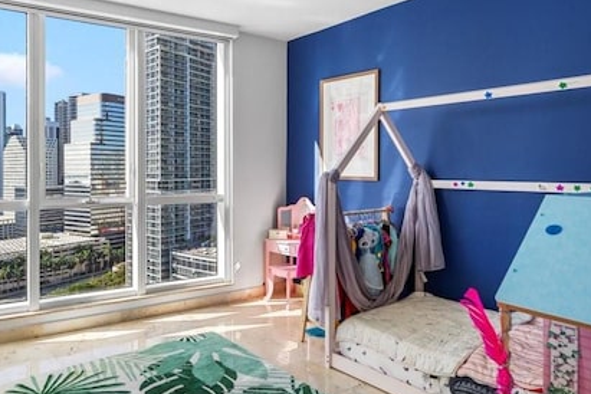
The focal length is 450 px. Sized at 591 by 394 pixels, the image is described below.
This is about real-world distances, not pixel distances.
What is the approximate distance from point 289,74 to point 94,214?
2540 mm

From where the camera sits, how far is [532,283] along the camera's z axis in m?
1.49

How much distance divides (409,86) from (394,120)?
295mm

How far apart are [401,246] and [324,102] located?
1.71 meters

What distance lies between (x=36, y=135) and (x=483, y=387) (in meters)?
3.47

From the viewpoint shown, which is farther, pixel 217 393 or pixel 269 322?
pixel 269 322

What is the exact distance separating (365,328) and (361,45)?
2516mm

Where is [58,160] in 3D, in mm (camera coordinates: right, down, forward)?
(-1999, -308, 3558)

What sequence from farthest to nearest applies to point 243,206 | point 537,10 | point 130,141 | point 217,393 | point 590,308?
1. point 243,206
2. point 130,141
3. point 537,10
4. point 217,393
5. point 590,308

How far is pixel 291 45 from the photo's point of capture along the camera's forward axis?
491 centimetres

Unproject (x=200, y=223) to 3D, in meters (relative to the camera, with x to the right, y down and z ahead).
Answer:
(-0.98, 0.27, 4.52)

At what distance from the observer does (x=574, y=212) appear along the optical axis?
1553mm

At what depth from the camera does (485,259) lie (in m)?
3.47

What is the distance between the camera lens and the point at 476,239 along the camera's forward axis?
3515 millimetres

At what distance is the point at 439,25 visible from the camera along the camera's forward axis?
365cm

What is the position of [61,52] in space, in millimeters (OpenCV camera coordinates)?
(-1962, -1213, 3525)

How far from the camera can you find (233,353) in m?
3.27

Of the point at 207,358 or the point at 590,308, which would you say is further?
the point at 207,358

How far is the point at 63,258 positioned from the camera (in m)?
3.65

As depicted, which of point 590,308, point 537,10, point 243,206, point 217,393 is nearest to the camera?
point 590,308

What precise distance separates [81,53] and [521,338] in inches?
149

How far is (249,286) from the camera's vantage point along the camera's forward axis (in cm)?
474

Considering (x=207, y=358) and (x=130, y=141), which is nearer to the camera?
(x=207, y=358)
